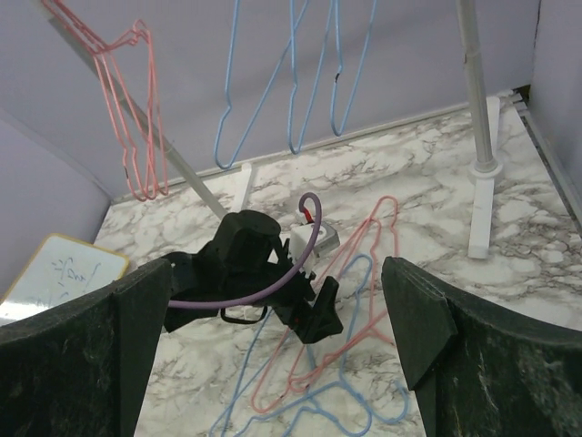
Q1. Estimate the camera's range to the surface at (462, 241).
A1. Close to 23.8 inches.

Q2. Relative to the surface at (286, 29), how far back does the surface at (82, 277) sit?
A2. I'd say 6.0 inches.

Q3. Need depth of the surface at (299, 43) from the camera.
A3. It's about 27.8 inches away.

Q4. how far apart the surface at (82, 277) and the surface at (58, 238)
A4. Straight line: 4.9 inches.

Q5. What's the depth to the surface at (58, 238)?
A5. Somewhere near 34.3 inches.

